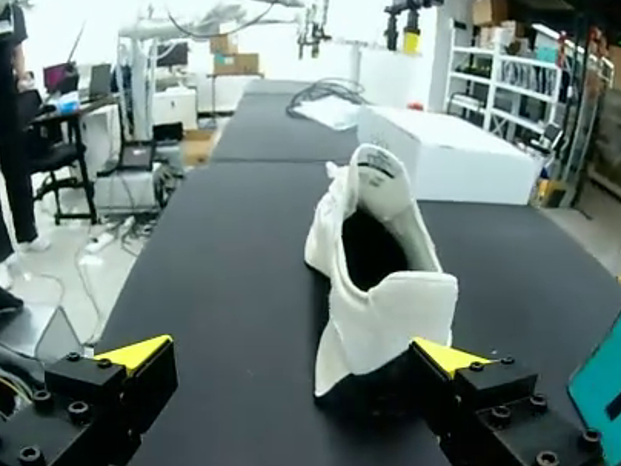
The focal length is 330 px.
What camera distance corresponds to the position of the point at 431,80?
439.2cm

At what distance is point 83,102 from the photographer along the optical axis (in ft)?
5.44

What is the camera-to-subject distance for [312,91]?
3.937 ft

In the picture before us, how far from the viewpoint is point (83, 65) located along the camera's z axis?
135.53 inches

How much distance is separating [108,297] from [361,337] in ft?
4.83

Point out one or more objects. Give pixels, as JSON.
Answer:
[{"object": "shoe", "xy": [377, 272]}]

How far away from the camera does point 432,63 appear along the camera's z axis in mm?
4251

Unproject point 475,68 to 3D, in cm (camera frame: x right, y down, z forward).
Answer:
(249.8, -242.8, 396.1)

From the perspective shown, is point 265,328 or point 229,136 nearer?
point 265,328

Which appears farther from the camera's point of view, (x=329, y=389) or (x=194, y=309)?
(x=194, y=309)

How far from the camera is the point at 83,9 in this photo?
3045mm

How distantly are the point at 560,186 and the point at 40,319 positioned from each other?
4030mm

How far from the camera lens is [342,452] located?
0.577ft

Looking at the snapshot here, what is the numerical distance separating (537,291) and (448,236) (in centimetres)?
15.3

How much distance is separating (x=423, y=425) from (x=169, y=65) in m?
4.66

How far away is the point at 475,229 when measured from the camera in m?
0.46

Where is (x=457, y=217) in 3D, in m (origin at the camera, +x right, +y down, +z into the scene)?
(0.239, -0.024, 0.491)

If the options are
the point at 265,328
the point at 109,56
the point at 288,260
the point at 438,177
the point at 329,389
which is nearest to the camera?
the point at 329,389
